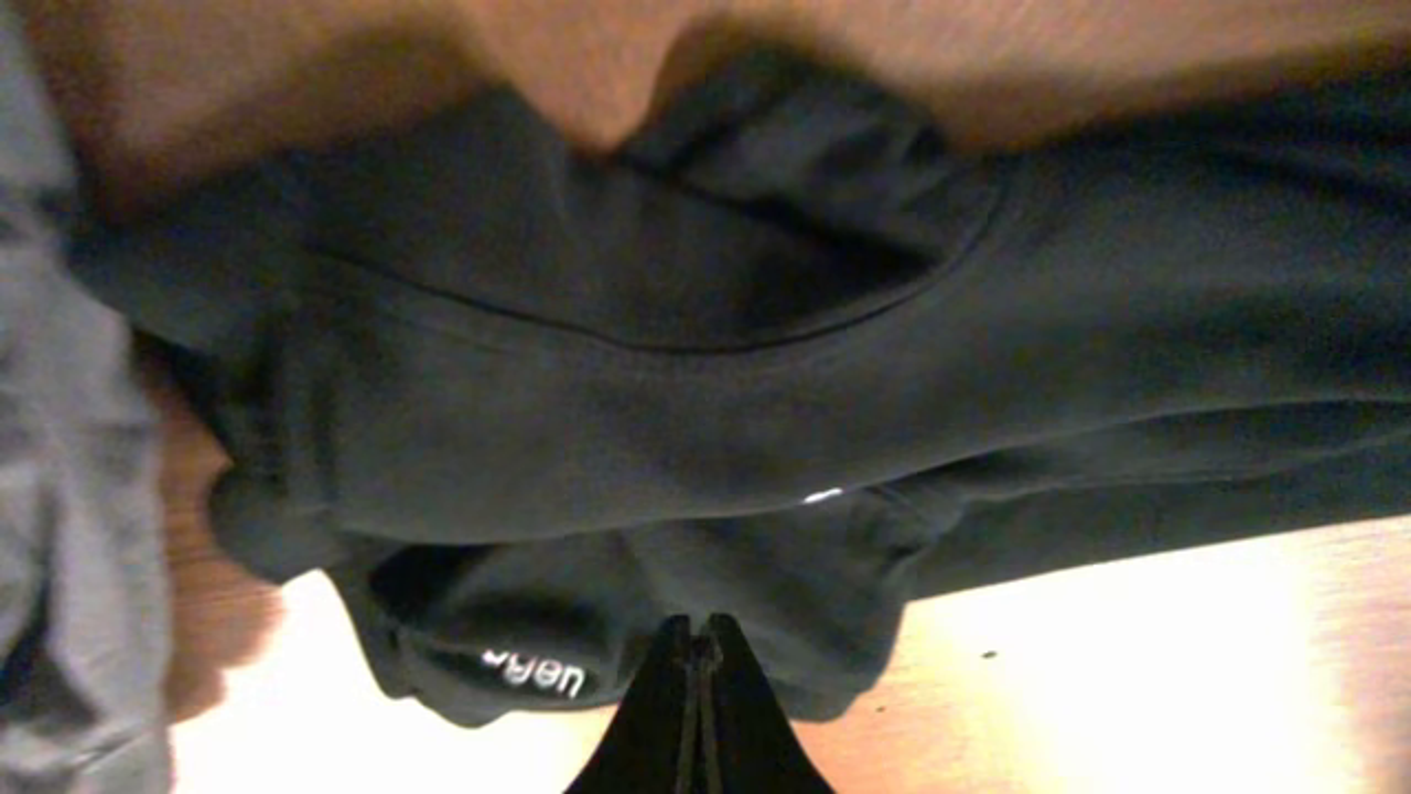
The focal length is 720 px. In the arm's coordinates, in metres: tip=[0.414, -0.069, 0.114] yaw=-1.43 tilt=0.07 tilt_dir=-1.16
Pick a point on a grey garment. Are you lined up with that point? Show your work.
Grey garment: pixel (84, 631)
Going straight down, the gripper lands at: (680, 416)
Error right in the image ~ -0.154 m
Error up in the image ~ -0.063 m
Image right, in the arm's axes = (cos(yaw), sin(yaw)) = (cos(-1.43), sin(-1.43)) = (0.140, -0.990)
Image up, in the arm's axes = (-sin(yaw), cos(yaw)) = (0.990, 0.140)
Move = error right * image right + error up * image up = -0.154 * (0.140, -0.990) + (-0.063) * (0.990, 0.140) = (-0.084, 0.144) m
Goal = tip + move = (0.414, -0.069) + (-0.084, 0.144) = (0.330, 0.075) m
Distance to move = sqrt((-0.084)**2 + 0.144**2) = 0.167 m
Lined up (within 0.02 m)? 0.167 >= 0.02, so no
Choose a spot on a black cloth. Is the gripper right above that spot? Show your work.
Black cloth: pixel (766, 371)
Going straight down, the gripper lands at: (680, 416)
Error right in the image ~ 0.019 m
Error up in the image ~ 0.006 m
Image right, in the arm's axes = (cos(yaw), sin(yaw)) = (cos(-1.43), sin(-1.43)) = (0.140, -0.990)
Image up, in the arm's axes = (-sin(yaw), cos(yaw)) = (0.990, 0.140)
Move = error right * image right + error up * image up = 0.019 * (0.140, -0.990) + 0.006 * (0.990, 0.140) = (0.009, -0.018) m
Goal = tip + move = (0.414, -0.069) + (0.009, -0.018) = (0.423, -0.087) m
Distance to move = sqrt(0.009**2 + (-0.018)**2) = 0.02012 m
Lined up (within 0.02 m)? 0.02012 >= 0.02, so no
